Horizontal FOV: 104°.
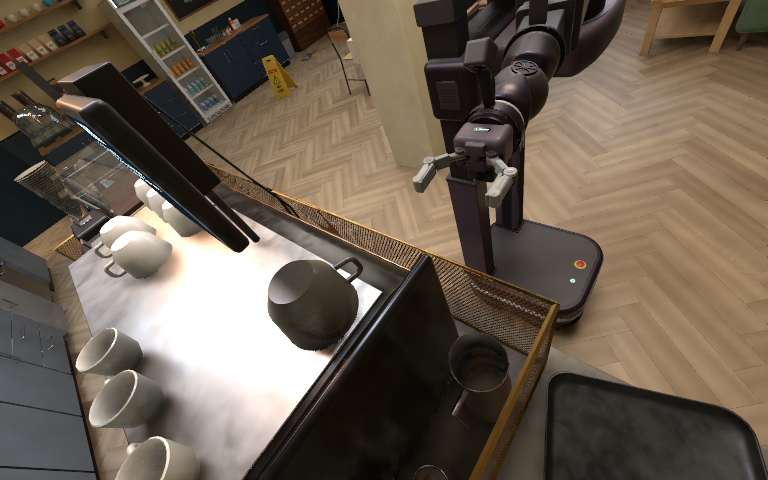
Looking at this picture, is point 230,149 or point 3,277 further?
point 230,149

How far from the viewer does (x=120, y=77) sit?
0.888 feet

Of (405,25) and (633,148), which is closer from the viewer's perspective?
(405,25)

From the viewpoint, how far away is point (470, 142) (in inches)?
12.83

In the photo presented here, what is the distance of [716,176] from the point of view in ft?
5.774

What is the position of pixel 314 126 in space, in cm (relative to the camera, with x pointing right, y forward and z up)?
(-92.7, 399.6, 151.4)

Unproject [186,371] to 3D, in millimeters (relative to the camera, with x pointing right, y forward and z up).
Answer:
(-274, 415, -182)

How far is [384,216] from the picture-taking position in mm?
2459

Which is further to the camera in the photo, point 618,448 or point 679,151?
point 679,151

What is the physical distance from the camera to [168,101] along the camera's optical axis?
16.374 ft

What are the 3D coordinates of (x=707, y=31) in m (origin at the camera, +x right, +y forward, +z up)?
(2.588, 2.395, 1.668)

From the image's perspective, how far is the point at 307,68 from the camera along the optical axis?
18.884 feet

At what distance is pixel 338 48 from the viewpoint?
5.931m

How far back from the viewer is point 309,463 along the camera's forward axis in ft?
1.110

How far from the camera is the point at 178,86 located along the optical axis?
498.9 cm

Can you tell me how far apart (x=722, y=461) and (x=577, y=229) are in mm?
1543

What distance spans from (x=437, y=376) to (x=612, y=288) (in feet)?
4.789

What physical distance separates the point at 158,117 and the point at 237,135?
5.104m

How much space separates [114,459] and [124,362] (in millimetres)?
2275

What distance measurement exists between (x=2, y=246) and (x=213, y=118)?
133.51 inches

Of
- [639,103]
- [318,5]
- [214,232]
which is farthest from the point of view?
[318,5]

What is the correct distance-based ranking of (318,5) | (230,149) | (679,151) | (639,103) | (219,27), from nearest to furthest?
(679,151), (639,103), (230,149), (219,27), (318,5)

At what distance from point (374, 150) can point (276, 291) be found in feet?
9.740
